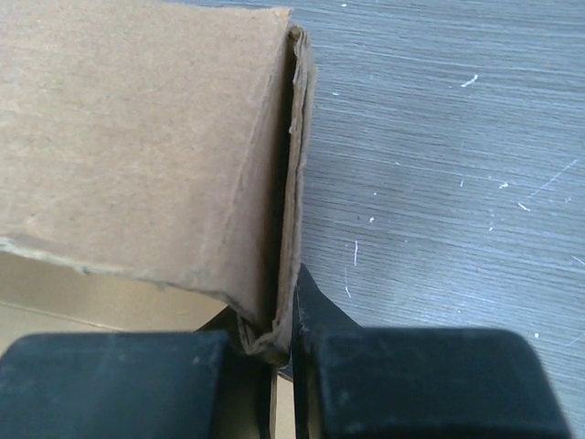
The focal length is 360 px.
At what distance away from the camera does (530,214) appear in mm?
227

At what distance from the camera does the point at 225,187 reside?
64 millimetres

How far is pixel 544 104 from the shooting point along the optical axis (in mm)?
229

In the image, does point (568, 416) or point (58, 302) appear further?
point (58, 302)

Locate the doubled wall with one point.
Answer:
(297, 151)

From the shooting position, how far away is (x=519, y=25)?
233mm

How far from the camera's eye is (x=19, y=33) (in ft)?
0.26

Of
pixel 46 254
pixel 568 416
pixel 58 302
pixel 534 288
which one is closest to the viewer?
pixel 568 416

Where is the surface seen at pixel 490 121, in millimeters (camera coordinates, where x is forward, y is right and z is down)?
(234, 133, -67)

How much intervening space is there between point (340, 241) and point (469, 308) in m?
0.09

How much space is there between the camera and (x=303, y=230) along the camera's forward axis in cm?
24.9

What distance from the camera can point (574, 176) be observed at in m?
0.22

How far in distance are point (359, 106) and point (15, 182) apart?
220 mm

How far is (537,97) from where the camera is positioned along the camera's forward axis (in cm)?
23.0

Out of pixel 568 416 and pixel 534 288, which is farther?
pixel 534 288

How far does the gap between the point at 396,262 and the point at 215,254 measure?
0.20m

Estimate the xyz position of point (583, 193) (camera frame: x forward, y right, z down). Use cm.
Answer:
(22.3, 18.6, -1.9)

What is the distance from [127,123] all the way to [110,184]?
0.044 feet
